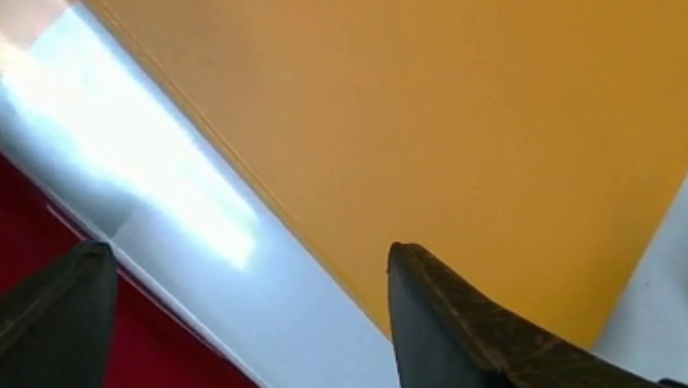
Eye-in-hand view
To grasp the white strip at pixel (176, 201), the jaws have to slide left.
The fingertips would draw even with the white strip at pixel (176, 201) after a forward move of 3.1 centimetres.
